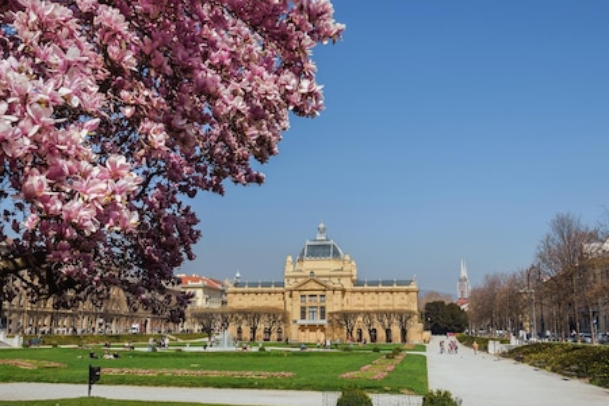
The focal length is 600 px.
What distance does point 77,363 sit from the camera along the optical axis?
4084 centimetres

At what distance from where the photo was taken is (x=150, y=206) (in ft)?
29.4

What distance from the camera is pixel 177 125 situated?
16.4 ft

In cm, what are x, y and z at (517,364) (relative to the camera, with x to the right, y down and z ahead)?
(1704, 1295, 4798)

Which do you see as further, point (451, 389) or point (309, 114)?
point (451, 389)

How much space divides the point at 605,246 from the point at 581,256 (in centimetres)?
1253

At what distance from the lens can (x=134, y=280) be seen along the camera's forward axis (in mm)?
10411

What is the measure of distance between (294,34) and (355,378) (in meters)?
27.8

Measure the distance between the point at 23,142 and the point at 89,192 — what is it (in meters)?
0.51

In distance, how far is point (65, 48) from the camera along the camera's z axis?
4368mm

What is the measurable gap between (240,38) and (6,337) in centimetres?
6555

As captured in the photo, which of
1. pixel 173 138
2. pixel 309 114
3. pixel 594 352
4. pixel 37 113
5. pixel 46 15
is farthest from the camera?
pixel 594 352

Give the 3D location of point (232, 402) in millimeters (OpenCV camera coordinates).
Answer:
(-2665, 7329, 21753)

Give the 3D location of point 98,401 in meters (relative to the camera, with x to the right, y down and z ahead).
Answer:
(-7.39, 7.10, 21.10)

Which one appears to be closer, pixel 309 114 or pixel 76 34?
pixel 76 34

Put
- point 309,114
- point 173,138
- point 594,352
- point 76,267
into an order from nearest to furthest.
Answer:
1. point 173,138
2. point 309,114
3. point 76,267
4. point 594,352

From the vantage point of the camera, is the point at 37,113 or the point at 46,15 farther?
the point at 46,15

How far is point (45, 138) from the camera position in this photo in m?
3.65

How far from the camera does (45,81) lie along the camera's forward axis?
4211mm

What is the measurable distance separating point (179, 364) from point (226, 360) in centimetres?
625

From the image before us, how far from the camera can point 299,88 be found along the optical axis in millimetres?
6127

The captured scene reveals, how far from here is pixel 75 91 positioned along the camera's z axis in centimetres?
391

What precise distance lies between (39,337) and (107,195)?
7569 cm
